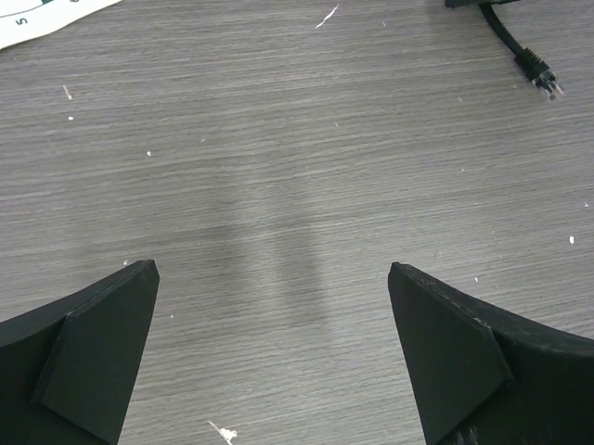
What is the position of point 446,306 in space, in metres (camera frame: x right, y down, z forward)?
(0.038, 0.021, 0.102)

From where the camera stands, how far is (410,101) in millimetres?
291

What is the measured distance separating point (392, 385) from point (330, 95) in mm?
202

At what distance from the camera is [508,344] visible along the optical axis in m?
0.077

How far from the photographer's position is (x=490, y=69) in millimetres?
303

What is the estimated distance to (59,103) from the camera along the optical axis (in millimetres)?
255

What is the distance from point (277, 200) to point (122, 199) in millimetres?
100

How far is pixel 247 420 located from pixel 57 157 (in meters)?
0.209

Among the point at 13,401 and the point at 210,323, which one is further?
the point at 210,323

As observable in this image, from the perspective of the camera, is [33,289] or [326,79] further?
[326,79]

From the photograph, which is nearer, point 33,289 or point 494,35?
point 33,289

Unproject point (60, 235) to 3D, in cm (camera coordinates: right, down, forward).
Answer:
(-15.0, 0.8, 24.7)

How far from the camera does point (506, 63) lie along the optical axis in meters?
0.305

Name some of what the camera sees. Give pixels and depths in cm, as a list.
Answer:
- grey wood-grain desk [276,139]: 27.4 cm

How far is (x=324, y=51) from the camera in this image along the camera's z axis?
28.5 centimetres

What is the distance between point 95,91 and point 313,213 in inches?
6.55

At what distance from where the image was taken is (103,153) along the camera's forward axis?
256 millimetres

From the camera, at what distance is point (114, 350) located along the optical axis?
0.110 m
